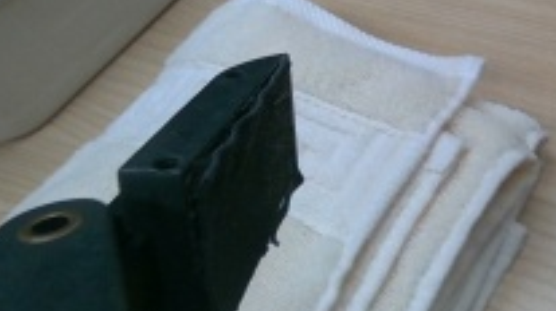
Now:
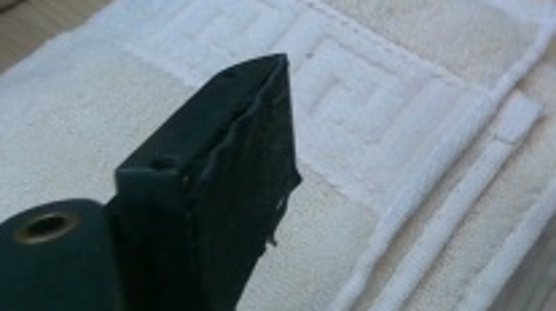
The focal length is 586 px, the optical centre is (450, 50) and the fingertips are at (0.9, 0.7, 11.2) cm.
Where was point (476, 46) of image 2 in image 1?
[409, 103]
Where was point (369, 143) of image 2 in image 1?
[333, 190]
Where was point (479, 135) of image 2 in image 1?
[416, 170]
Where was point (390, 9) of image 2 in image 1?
[341, 84]
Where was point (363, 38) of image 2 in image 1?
[323, 110]
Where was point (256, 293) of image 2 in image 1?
out of view
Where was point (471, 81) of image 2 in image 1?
[407, 130]
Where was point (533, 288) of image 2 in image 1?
[479, 285]
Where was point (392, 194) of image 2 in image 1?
[353, 225]
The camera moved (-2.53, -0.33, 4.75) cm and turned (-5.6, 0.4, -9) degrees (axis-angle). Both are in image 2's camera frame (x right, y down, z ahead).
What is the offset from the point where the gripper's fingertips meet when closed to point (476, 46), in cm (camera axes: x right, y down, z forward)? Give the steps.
In image 1: (409, 103)
Lens distortion: small
With the camera's turn undone = (409, 103) rotated by (5.6, -0.4, 9) degrees = (402, 38)
Disparity in x = 402 - 476 = -74 px
Pixels from centre = 402 - 450 = -48 px
Depth = (focal length · move right - pixels from centre · move ahead) / disparity = (586 · (-2.53) - (-48) · 4.75) / (-74) = (-1482.58 - (-228)) / (-74) = -1254.58 / (-74) = 17.0 cm
Right of the camera = (x - centre x) · depth / focal length = (476 - 450) · 17.0 / 586 = 0.8 cm
Down from the camera = (y - centre y) · depth / focal length = (46 - 50) · 17.0 / 586 = -0.1 cm
From the fingertips = (right, down, depth) - fingertips = (0.8, -0.1, 17.0) - (0.9, 0.7, 11.2) = (-0.1, -0.8, 5.8) cm
Between the fingers? no
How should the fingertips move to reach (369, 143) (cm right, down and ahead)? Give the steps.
In image 1: (333, 190)
Lens distortion: small
With the camera's turn undone = (333, 190) rotated by (5.6, -0.4, 9) degrees = (315, 111)
Disparity in x = 315 - 369 = -54 px
Pixels from centre = 315 - 450 = -135 px
Depth = (focal length · move right - pixels from centre · move ahead) / disparity = (586 · (-2.53) - (-135) · 4.75) / (-54) = (-1482.58 - (-641.25)) / (-54) = -841.33 / (-54) = 15.6 cm
Right of the camera = (x - centre x) · depth / focal length = (369 - 450) · 15.6 / 586 = -2.2 cm
Down from the camera = (y - centre y) · depth / focal length = (143 - 50) · 15.6 / 586 = 2.5 cm
From the fingertips = (right, down, depth) - fingertips = (-2.2, 2.5, 15.6) - (0.9, 0.7, 11.2) = (-3.1, 1.8, 4.4) cm
Between the fingers? no
